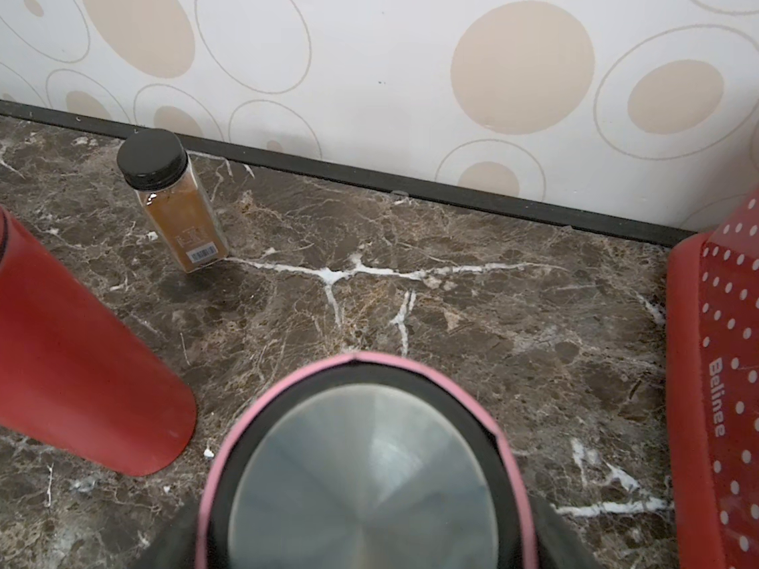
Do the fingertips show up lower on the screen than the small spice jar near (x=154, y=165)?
Yes.

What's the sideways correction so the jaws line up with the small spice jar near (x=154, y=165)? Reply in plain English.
The lateral shift required before the jaws line up with the small spice jar near (x=154, y=165) is 14.0 cm left.

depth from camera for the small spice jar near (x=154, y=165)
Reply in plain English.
The small spice jar near (x=154, y=165) appears at a camera distance of 29.4 cm.

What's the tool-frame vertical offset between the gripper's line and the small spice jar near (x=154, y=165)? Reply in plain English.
The gripper's vertical error to the small spice jar near (x=154, y=165), expressed in its own frame, is 1.4 cm up.

